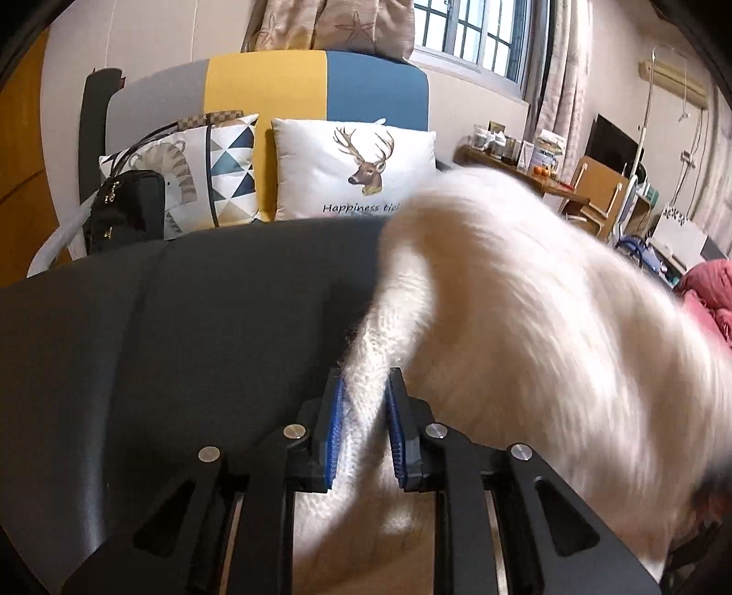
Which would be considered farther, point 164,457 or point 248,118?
point 248,118

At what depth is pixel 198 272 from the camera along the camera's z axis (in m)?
0.265

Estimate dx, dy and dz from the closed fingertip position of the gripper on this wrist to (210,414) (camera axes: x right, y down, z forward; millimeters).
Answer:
(-99, 37, 26)

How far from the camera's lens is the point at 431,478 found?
0.213ft

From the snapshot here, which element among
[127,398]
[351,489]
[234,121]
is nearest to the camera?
[351,489]

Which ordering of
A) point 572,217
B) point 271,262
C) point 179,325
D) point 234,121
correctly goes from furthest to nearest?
point 572,217 > point 234,121 > point 271,262 > point 179,325

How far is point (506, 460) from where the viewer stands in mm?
65

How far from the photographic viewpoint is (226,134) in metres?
0.570

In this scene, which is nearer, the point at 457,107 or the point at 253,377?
the point at 253,377

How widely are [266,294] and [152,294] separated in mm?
130

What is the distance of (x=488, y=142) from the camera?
1.082m

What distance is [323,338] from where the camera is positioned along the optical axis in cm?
21.8

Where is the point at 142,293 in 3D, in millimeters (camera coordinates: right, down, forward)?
(-232, -13, 233)

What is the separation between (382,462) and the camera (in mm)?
97

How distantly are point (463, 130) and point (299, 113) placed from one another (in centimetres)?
88.5

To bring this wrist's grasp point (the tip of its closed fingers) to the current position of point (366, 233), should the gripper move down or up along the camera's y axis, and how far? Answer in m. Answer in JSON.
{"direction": "up", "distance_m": 0.127}

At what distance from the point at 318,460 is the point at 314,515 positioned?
0.033m

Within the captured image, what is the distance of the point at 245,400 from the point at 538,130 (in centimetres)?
178.8

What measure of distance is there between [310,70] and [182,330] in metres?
0.872

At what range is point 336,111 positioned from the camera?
0.724 meters

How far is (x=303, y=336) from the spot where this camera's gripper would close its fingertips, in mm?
98

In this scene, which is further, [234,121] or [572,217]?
[572,217]

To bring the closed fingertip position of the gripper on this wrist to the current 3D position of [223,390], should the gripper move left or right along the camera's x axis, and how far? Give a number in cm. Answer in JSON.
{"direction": "left", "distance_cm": 9.5}

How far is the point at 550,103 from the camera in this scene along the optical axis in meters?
0.993

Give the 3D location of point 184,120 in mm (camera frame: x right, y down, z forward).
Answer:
(-501, -524, 550)

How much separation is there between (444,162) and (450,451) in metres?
0.989

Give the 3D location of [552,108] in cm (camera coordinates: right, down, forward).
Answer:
(107.4, -110.3, 100.2)
